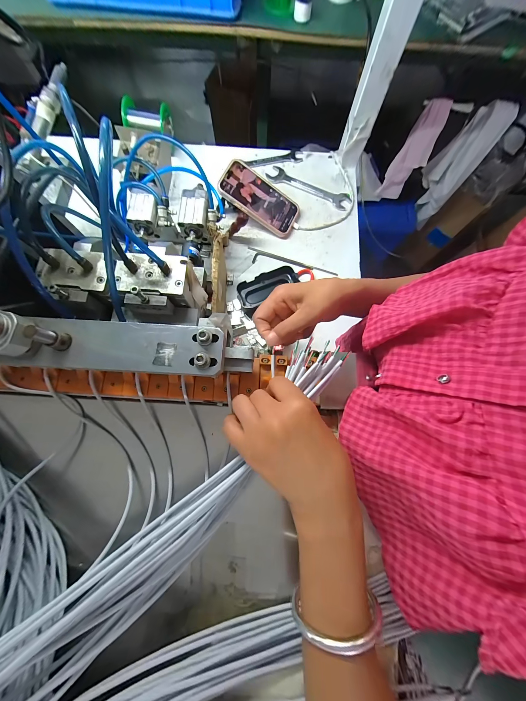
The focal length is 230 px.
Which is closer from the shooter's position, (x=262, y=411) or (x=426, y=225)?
(x=262, y=411)

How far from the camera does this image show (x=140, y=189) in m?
0.353

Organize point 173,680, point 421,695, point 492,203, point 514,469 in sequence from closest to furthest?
1. point 514,469
2. point 173,680
3. point 421,695
4. point 492,203

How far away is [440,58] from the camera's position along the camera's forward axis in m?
0.415

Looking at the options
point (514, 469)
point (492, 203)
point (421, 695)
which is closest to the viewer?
point (514, 469)

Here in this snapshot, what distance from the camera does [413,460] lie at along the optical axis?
0.175 metres

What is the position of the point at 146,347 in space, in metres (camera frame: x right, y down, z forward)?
(-0.095, -0.002, 0.192)

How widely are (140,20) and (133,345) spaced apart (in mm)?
576

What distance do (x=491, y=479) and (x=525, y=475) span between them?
0.018 metres

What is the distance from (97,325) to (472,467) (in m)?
0.296

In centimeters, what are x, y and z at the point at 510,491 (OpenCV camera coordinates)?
(14.9, 8.5, 14.2)

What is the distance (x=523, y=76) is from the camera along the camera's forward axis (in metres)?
0.533

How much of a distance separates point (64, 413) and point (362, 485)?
321 mm

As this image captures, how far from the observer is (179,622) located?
21.7 cm

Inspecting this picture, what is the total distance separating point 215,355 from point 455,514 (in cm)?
19.3

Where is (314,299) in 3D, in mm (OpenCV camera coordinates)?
(55, -54, 249)

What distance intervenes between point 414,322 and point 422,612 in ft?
0.705

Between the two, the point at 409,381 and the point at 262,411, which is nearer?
the point at 262,411

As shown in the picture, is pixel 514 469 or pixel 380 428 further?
pixel 380 428

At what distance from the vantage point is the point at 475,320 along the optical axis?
0.191m

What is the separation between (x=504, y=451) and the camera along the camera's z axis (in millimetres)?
148

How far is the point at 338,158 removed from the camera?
0.491 meters

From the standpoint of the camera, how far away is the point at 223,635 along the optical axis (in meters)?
0.201
